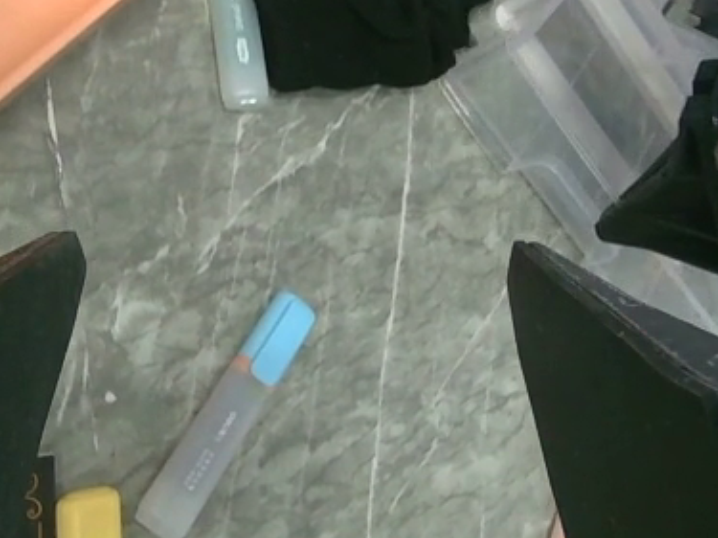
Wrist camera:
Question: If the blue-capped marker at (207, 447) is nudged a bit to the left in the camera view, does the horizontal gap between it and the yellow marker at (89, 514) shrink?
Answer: Yes

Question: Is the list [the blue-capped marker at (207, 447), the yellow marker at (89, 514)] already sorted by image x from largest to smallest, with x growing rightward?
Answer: Yes

